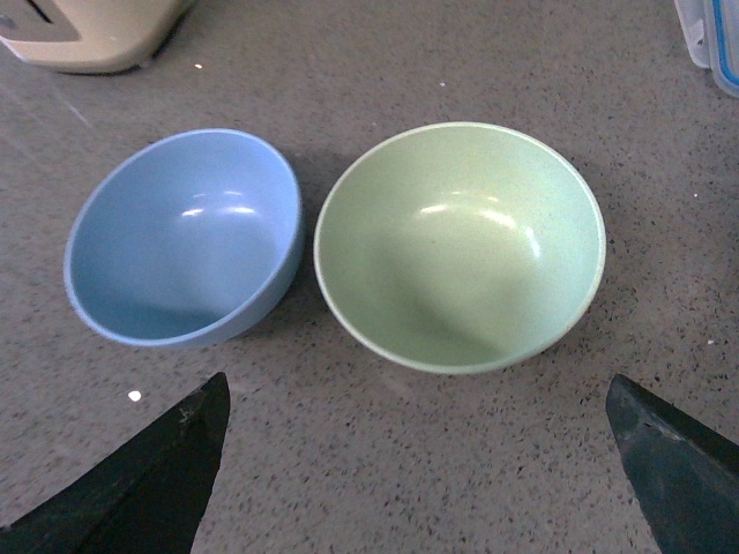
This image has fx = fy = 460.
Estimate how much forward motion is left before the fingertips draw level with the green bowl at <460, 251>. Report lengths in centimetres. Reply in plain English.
In the pointing direction, the distance still to close between the jaws and the green bowl at <460, 251> is 16.8 cm.
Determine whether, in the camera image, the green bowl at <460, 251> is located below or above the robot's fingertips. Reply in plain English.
The green bowl at <460, 251> appears above the robot's fingertips in the camera image.
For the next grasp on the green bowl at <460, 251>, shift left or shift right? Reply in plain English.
Compared with the jaws, the green bowl at <460, 251> is off to the right.
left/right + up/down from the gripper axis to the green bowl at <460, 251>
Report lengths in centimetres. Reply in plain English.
In the end effector's frame, pointing the fingers straight at the green bowl at <460, 251> calls for a shift of 4.4 cm to the right and 5.0 cm down.
